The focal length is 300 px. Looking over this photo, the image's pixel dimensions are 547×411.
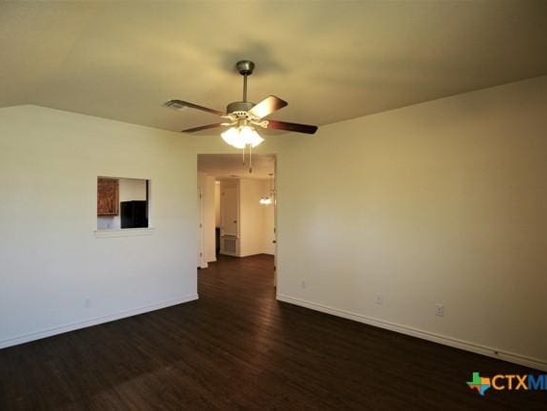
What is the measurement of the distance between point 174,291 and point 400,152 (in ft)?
12.7

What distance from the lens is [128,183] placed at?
4.63 meters

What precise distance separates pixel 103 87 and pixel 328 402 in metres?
3.48

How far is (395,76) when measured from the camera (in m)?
2.77

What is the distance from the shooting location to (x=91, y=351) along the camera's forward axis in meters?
3.18

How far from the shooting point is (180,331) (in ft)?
12.1

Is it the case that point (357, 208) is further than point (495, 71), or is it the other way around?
point (357, 208)

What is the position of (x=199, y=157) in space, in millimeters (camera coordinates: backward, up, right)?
(-5971, 955, -1470)

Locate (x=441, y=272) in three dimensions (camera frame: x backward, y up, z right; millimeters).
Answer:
(-3364, -754, 1885)

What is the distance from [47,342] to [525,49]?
5.37m

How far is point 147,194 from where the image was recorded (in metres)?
4.55

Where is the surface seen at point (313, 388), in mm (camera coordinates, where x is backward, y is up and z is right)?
(-2539, -1543, 341)

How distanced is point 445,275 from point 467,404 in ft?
4.35

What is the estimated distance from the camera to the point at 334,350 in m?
3.21

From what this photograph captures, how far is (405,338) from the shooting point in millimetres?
3523

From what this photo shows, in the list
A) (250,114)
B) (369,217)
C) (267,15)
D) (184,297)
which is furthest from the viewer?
(184,297)

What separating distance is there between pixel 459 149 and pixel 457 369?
2205mm

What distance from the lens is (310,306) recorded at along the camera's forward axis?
15.1ft

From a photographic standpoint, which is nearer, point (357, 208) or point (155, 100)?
point (155, 100)

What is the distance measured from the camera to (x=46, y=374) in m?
2.75

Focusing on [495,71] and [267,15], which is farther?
[495,71]

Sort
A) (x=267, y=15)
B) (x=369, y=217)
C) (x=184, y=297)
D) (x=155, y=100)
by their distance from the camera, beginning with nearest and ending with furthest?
(x=267, y=15) < (x=155, y=100) < (x=369, y=217) < (x=184, y=297)

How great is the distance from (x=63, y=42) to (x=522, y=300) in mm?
4414
